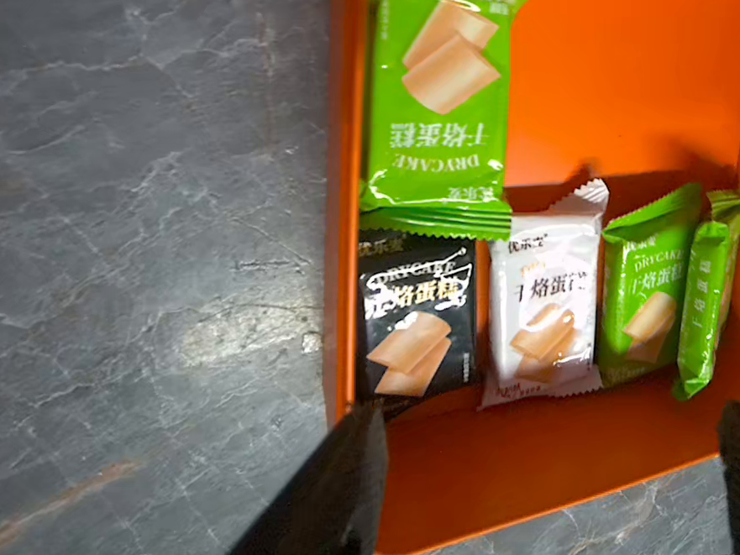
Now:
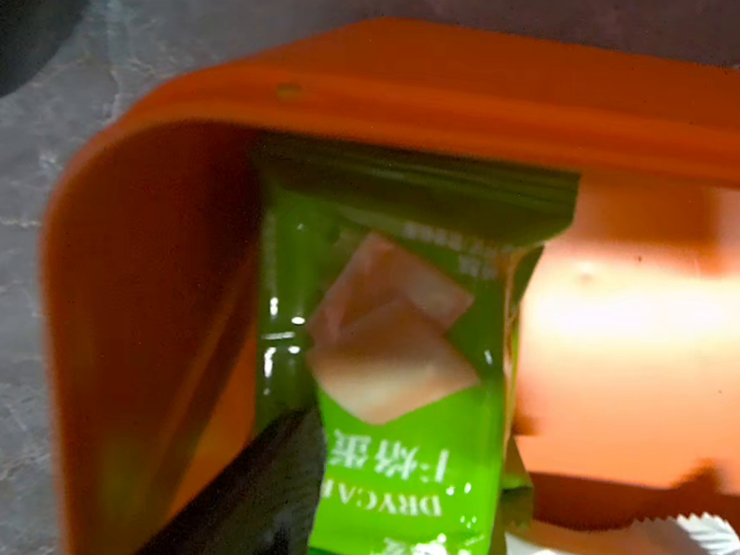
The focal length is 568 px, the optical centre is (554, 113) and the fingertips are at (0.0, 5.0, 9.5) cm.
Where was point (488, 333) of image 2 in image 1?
[504, 49]
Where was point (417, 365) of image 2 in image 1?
[466, 73]
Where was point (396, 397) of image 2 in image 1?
[454, 95]
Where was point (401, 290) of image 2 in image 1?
[458, 30]
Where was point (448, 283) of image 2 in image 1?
[484, 21]
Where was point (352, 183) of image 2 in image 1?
out of view
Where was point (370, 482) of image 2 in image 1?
[440, 153]
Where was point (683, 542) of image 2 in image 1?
[579, 202]
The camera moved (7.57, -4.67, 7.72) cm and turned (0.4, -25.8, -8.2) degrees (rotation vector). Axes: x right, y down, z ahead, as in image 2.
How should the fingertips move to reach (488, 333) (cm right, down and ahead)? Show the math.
In image 1: (504, 49)
Lens distortion: small
With the camera's turn undone = (504, 49) rotated by (-0.4, 25.8, 8.2) degrees = (779, 61)
Shift in x = 779 - 488 = 291 px
Pixels from centre = 779 - 554 = 225 px
Depth = (focal length * move right - pixels from centre * move ahead) / shift = (568 * 7.57 - 225 * 7.72) / 291 = (4299.76 - 1737) / 291 = 2562.76 / 291 = 8.8 cm
Right of the camera ~ -1.0 cm
Down from the camera ~ 3.2 cm
From the fingertips = (right, down, depth) - fingertips = (-1.0, 3.2, 8.8) - (0.0, 5.0, 9.5) = (-1.0, -1.8, -0.7) cm
Between the fingers? no
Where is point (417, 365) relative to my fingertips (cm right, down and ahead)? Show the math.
In image 1: (466, 73)
Lens distortion: small
With the camera's turn undone = (466, 73) rotated by (-0.4, 25.8, 8.2) degrees = (733, 82)
Shift in x = 733 - 417 = 316 px
Pixels from centre = 733 - 554 = 179 px
Depth = (focal length * move right - pixels from centre * move ahead) / shift = (568 * 7.57 - 179 * 7.72) / 316 = (4299.76 - 1381.88) / 316 = 2917.88 / 316 = 9.2 cm
Right of the camera ~ -2.2 cm
Down from the camera ~ 3.8 cm
From the fingertips = (right, down, depth) - fingertips = (-2.2, 3.8, 9.2) - (0.0, 5.0, 9.5) = (-2.2, -1.2, -0.3) cm
Between the fingers? maybe
